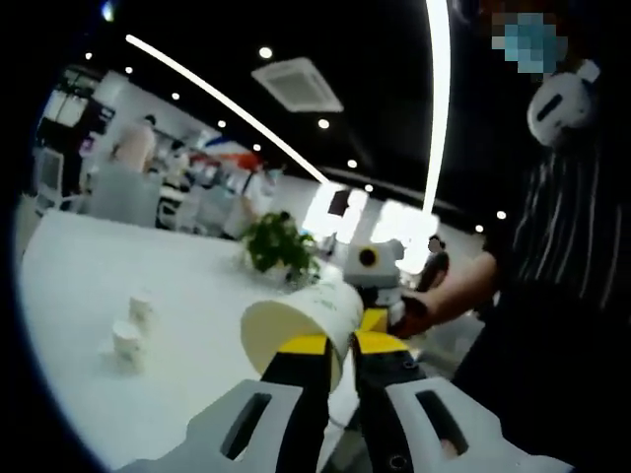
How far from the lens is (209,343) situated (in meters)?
0.361

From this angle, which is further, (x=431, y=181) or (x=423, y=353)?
(x=431, y=181)

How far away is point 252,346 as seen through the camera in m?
0.126

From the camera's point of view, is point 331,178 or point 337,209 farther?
point 331,178

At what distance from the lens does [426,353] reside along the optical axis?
1.122 metres

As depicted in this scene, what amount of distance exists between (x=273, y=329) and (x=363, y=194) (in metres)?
6.096

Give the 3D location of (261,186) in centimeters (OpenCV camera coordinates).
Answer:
(-62.8, -46.6, 161.9)

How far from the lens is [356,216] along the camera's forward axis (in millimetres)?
5890

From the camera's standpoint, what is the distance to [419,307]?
280 millimetres

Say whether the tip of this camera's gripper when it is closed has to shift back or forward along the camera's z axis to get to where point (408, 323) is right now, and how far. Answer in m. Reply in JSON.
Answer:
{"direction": "forward", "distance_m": 0.161}

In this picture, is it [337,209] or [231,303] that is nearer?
[231,303]

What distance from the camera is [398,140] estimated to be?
3.107m

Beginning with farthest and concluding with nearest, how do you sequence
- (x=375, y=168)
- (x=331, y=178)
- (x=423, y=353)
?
(x=331, y=178), (x=375, y=168), (x=423, y=353)

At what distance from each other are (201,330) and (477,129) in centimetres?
321.2

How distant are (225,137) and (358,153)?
3.612 meters

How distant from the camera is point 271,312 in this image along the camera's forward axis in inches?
4.70

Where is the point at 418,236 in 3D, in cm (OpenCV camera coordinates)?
(214.6, -18.7, 530.3)

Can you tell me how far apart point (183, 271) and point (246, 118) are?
3762 mm

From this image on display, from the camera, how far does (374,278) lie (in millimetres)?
261

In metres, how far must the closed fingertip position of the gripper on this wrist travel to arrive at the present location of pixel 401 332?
0.210

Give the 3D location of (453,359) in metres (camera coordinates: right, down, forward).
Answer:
(0.759, 0.764, 1.077)

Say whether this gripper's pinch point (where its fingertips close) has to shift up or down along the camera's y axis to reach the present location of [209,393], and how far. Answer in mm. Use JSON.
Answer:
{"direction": "down", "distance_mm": 202}

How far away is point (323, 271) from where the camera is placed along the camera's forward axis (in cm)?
170.2

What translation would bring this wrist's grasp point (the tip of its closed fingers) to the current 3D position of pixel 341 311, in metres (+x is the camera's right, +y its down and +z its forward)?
(0.005, -0.003, 0.015)

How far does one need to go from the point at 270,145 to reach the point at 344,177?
93.53 inches

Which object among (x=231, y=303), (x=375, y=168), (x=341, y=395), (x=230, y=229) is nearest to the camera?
(x=341, y=395)

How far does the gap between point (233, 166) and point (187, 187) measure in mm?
1591
